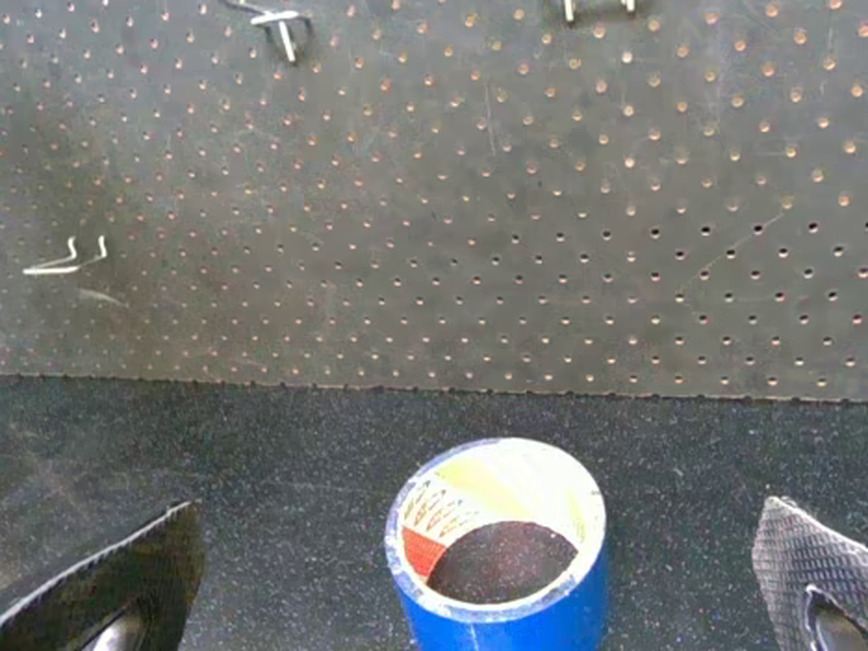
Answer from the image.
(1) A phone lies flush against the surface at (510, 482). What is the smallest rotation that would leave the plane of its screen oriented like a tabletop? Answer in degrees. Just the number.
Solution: 85
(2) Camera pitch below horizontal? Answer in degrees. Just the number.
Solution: 28
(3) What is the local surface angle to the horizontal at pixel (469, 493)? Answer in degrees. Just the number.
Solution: 87
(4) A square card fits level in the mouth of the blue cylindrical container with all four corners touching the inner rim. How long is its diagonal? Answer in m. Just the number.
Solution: 0.080
